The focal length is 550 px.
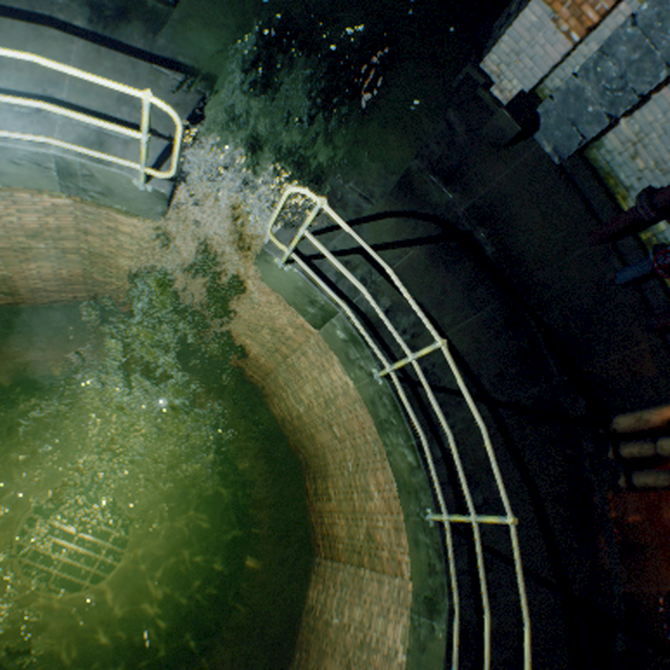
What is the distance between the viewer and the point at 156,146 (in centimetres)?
530

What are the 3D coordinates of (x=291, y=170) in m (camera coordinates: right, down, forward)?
(-0.44, -1.78, 5.98)

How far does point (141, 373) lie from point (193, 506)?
3.80 metres

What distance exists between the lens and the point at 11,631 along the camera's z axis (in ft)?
43.4

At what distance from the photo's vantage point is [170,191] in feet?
17.3

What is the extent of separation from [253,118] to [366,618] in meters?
6.15

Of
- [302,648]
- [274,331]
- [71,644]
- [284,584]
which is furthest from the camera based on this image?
[71,644]

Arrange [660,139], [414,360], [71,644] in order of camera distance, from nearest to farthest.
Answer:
[414,360] < [660,139] < [71,644]

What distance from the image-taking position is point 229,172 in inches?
230

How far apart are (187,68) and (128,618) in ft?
42.6

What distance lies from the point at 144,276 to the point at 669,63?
22.2 ft

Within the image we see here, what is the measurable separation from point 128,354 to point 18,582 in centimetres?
588

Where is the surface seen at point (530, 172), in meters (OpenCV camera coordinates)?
(2.35, -1.95, 6.37)

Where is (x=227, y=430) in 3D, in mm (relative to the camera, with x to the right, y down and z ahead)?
(-2562, 2306, 13963)

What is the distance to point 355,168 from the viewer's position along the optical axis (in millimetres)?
6007

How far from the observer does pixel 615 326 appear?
6.23m

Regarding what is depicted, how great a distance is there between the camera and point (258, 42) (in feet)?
20.3

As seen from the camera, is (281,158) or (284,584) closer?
(281,158)

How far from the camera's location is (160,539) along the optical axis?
48.1 feet

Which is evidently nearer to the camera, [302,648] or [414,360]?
[414,360]

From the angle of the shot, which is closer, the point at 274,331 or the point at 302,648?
the point at 274,331

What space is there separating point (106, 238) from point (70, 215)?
513 millimetres

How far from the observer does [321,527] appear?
9.23m
